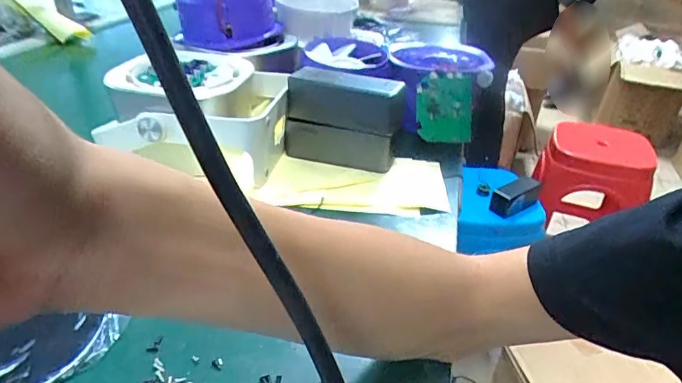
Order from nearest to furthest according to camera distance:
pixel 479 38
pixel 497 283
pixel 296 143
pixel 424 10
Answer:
pixel 497 283 < pixel 296 143 < pixel 479 38 < pixel 424 10

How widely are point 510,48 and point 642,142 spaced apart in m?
0.463

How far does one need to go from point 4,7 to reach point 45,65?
0.443 feet

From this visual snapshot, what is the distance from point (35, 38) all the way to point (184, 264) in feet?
2.993

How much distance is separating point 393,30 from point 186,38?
2.301 feet

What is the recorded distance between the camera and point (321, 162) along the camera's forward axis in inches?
22.61

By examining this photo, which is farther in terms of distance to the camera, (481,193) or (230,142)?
(481,193)

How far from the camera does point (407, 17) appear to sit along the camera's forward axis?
4.392ft

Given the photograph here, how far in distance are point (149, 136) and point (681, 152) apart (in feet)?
8.651

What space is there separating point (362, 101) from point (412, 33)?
83.6 cm

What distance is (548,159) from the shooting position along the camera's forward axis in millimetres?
1462

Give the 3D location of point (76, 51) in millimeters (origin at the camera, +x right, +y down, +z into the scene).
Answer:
(-519, -275, 928)

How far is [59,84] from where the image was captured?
3.213ft

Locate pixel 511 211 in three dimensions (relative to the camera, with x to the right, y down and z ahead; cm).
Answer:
(39.8, 4.8, 110.3)

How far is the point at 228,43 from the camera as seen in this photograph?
616 mm

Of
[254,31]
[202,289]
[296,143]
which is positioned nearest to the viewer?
[202,289]

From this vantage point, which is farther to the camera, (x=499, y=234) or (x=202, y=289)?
(x=499, y=234)

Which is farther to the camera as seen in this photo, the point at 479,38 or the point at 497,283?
the point at 479,38

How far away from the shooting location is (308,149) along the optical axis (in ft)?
1.883

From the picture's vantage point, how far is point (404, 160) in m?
0.592

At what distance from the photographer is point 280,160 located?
58.8 cm

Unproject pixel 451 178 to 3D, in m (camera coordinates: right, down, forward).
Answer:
(0.132, -0.015, 0.565)

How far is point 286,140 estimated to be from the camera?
586 millimetres
